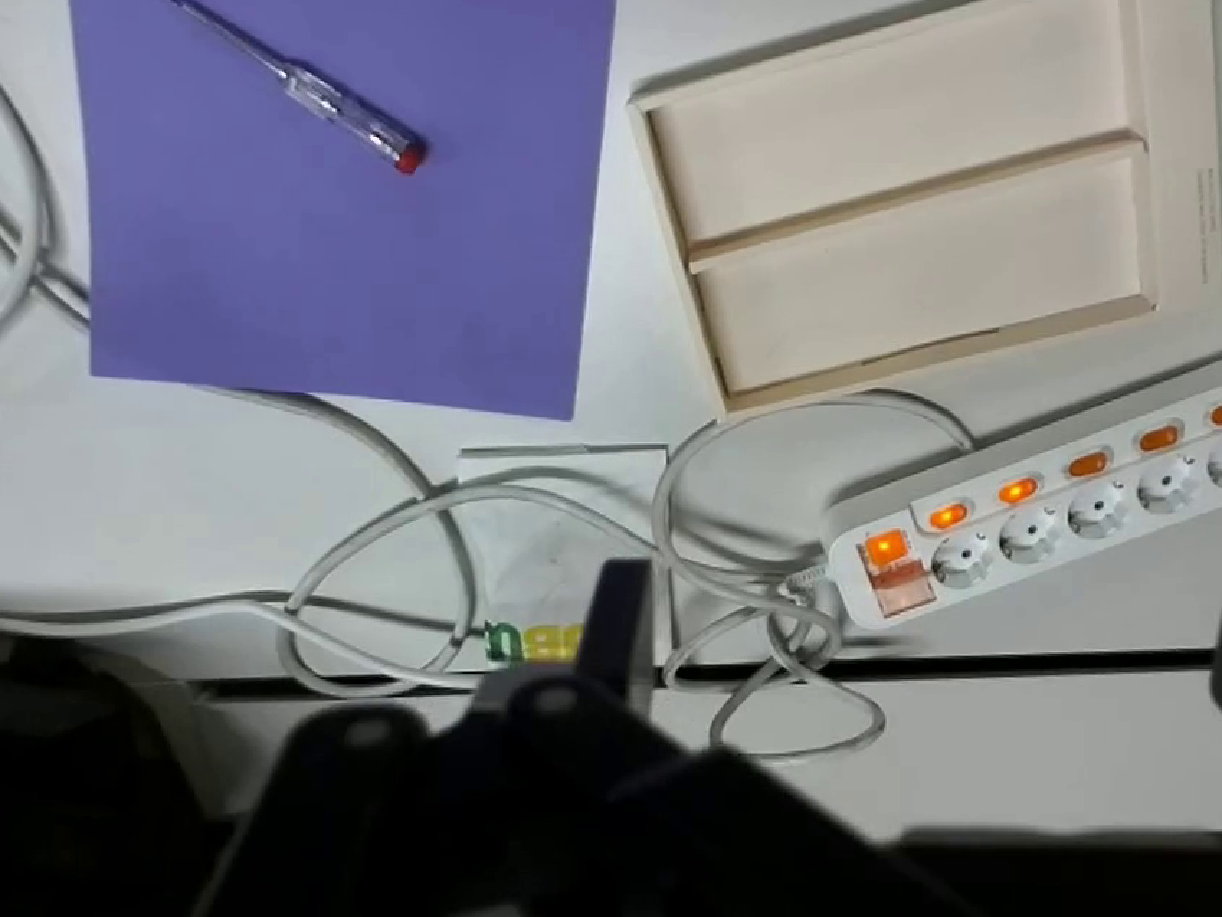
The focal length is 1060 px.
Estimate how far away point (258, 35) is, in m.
0.518
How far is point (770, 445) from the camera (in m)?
0.634
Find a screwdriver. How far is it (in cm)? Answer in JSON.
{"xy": [314, 92], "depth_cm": 52.5}
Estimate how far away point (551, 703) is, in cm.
11.4
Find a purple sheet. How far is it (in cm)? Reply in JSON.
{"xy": [350, 285], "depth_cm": 57.7}
